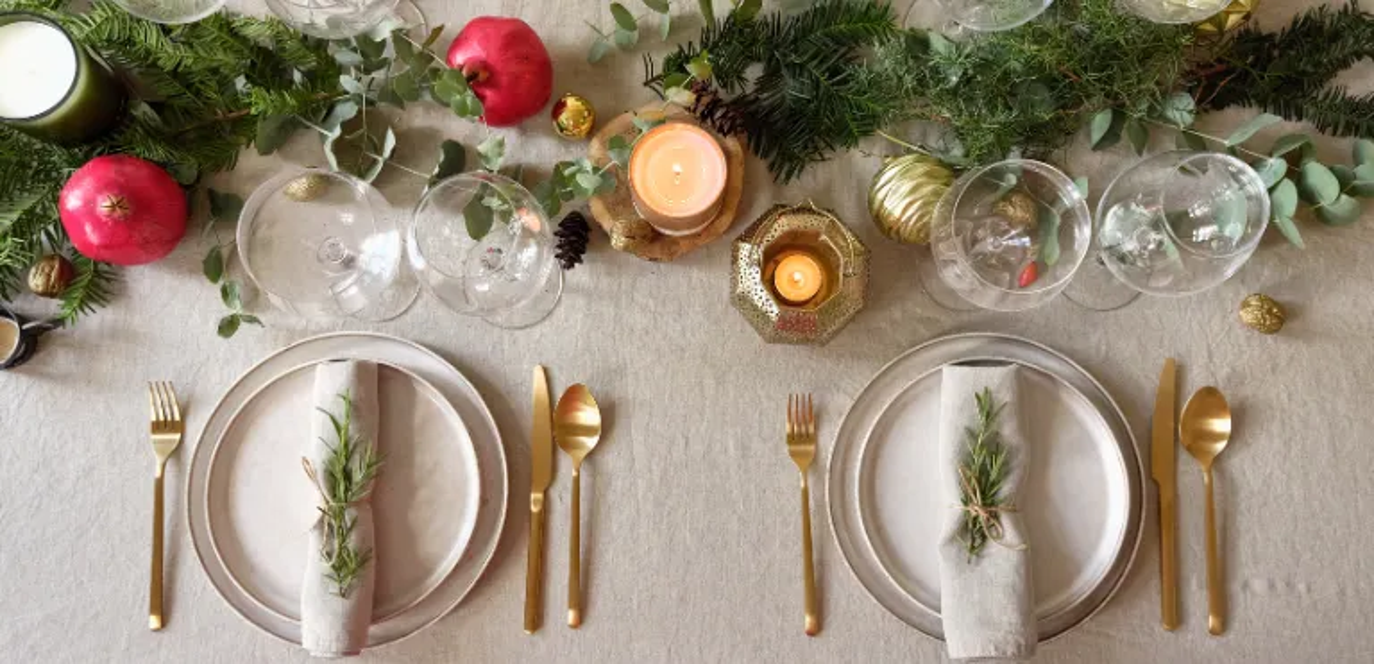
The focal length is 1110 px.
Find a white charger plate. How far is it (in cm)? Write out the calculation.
Location: (412, 366)
Opposite edges: (186, 502), (505, 459)
Apparent size = √((505 − 186)² + (502 − 459)²) = 322 px
Actual size ≈ 27.4 cm
Distance = focal length × actual size / apparent size = 1110 × 27.4 / 322 = 94.5 cm
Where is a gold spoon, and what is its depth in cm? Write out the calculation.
Location: (1206, 448)
Opposite edges: (1204, 387), (1217, 634)
Apparent size = √((1217 − 1204)² + (634 − 387)²) = 247 px
Actual size ≈ 20.8 cm
Distance = focal length × actual size / apparent size = 1110 × 20.8 / 247 = 93.5 cm
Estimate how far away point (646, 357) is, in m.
0.955
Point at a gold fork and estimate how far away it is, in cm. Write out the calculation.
Location: (161, 451)
Opposite edges: (154, 630), (165, 383)
Apparent size = √((165 − 154)² + (630 − 383)²) = 247 px
Actual size ≈ 21.4 cm
Distance = focal length × actual size / apparent size = 1110 × 21.4 / 247 = 96.2 cm
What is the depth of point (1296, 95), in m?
0.945
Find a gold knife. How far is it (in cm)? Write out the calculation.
Location: (1165, 491)
Opposite edges: (1165, 362), (1169, 627)
Apparent size = √((1169 − 1165)² + (627 − 362)²) = 265 px
Actual size ≈ 22.1 cm
Distance = focal length × actual size / apparent size = 1110 × 22.1 / 265 = 92.6 cm
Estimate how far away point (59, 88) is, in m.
0.893
